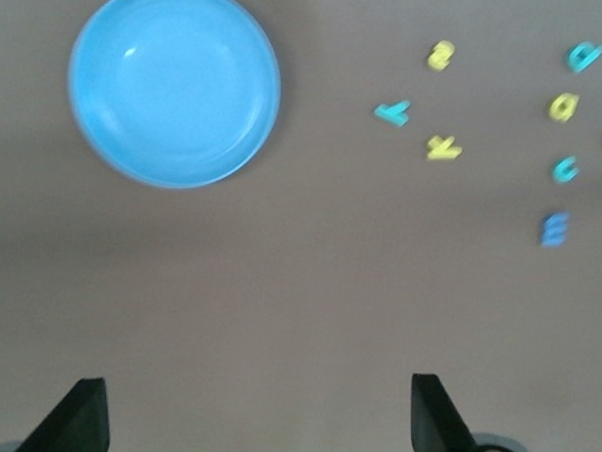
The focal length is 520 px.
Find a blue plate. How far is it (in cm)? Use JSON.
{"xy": [174, 69], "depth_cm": 51.0}
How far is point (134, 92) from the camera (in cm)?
51.2
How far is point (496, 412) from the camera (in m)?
0.674
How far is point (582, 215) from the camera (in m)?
0.604
